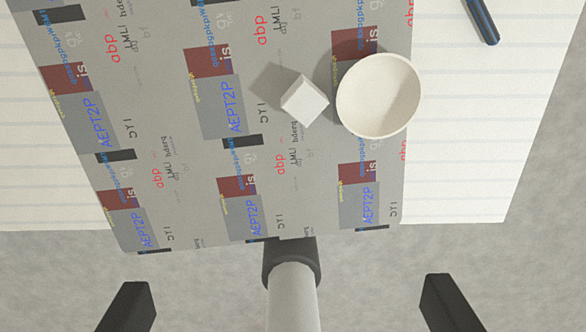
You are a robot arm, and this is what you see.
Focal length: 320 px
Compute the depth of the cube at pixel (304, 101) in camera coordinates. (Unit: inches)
13.2 inches
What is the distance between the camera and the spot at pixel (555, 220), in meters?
1.653 meters
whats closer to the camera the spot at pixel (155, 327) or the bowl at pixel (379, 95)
The bowl at pixel (379, 95)
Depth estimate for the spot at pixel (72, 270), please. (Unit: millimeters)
1713 millimeters
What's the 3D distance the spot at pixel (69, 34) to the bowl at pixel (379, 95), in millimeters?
340 millimeters
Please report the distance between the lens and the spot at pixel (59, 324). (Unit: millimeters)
1900 millimeters
